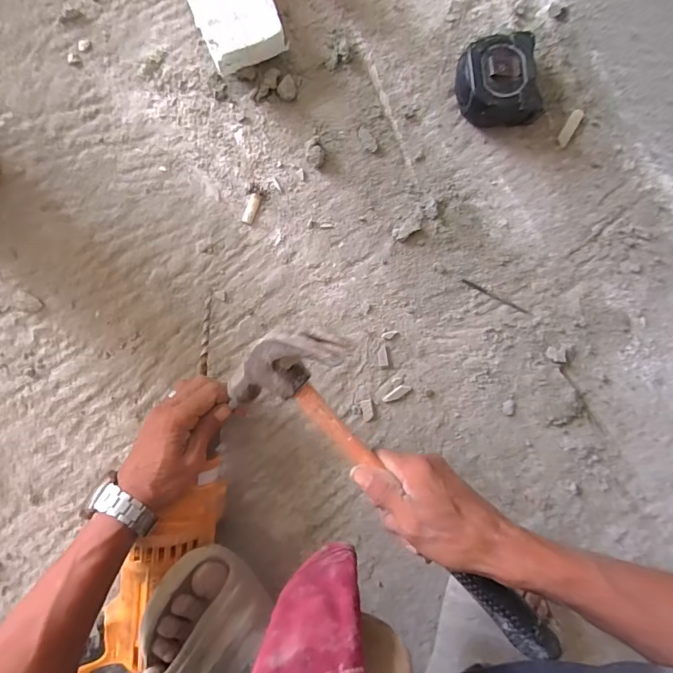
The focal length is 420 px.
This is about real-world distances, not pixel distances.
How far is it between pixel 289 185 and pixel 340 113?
0.092 meters

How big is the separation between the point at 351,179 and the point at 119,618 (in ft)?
1.570

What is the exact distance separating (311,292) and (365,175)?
13.8cm

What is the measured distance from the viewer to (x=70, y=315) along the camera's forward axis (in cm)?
43.2

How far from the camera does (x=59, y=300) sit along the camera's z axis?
1.414 ft

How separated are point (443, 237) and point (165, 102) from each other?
12.82 inches

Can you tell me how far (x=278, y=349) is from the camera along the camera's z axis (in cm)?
29.2

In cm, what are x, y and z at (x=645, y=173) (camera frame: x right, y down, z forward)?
(34.4, -18.2, 46.6)

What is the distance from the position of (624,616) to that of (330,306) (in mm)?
335

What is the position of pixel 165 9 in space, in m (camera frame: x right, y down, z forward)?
(-0.178, -0.341, 0.436)

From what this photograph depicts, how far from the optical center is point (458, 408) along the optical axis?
46.1 cm

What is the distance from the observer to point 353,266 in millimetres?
452

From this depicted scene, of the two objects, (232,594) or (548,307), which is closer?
(232,594)

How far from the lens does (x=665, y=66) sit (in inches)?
15.56

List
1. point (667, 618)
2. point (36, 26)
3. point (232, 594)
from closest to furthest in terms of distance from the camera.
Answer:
point (667, 618), point (232, 594), point (36, 26)

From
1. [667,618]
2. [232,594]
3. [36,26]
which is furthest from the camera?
[36,26]

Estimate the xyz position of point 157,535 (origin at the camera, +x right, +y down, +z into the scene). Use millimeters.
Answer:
(-159, 176, 370)

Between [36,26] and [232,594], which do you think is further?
[36,26]

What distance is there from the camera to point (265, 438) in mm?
448

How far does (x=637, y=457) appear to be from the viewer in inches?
18.69

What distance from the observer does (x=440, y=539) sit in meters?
0.276

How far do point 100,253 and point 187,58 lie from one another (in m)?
0.224
